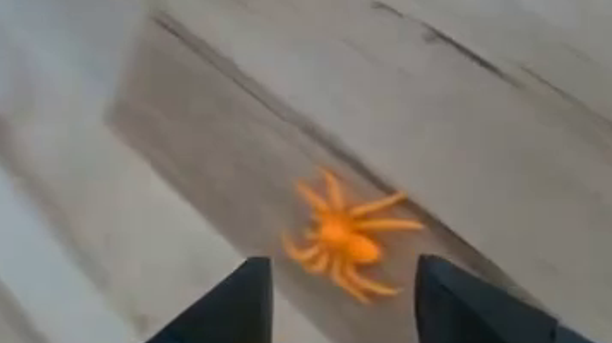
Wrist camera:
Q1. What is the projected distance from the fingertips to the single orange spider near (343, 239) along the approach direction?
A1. 0.023 m

